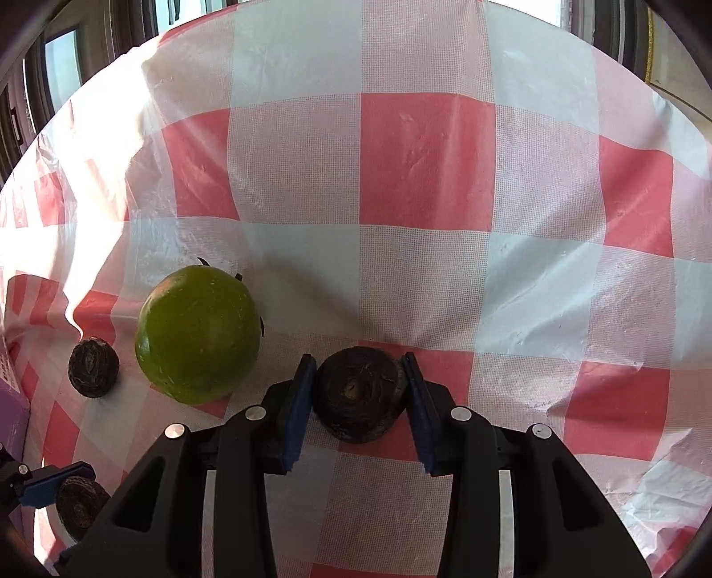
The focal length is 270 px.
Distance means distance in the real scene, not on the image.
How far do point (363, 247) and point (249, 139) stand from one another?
0.236 ft

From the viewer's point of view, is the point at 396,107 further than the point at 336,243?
No

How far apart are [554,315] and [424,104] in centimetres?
10.2

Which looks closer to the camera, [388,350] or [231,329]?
[231,329]

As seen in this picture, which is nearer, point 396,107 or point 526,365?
point 396,107

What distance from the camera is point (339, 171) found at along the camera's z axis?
0.102 metres

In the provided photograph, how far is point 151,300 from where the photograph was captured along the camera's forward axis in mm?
86

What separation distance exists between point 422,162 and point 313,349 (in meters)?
0.096

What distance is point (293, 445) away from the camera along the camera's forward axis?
7.2 cm

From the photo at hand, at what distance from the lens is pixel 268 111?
94 millimetres

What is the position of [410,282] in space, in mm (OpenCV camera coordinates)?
(22, -6, 112)

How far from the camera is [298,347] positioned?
13.0 cm

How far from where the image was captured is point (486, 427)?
68 millimetres

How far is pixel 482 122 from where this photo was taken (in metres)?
0.082

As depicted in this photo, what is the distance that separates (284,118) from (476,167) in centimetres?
8.1

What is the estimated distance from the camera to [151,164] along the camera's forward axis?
4.38 inches

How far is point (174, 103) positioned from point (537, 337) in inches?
8.23

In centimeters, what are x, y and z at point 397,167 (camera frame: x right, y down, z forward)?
(1.5, -4.9, 9.7)

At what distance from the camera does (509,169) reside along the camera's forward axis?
0.286 ft

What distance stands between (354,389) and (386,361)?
0.017 meters

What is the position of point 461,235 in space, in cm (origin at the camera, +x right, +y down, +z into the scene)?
(4.1, -2.4, 10.2)
